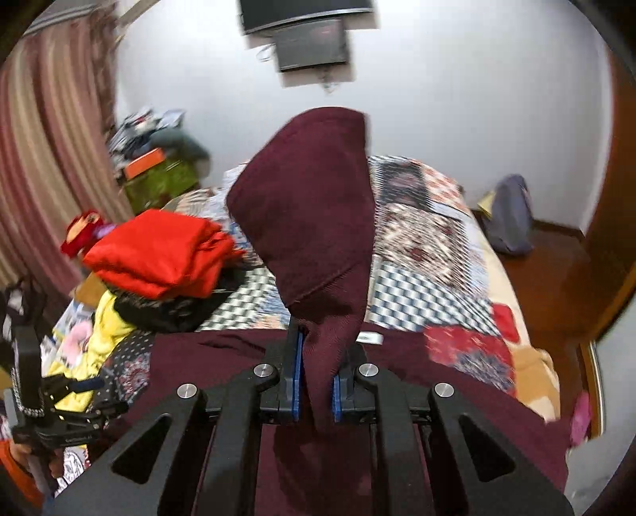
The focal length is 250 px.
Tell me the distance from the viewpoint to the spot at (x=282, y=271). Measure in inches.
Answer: I'd say 3.4 inches.
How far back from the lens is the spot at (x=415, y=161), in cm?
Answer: The depth is 70.2 centimetres.
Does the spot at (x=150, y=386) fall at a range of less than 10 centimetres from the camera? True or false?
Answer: False
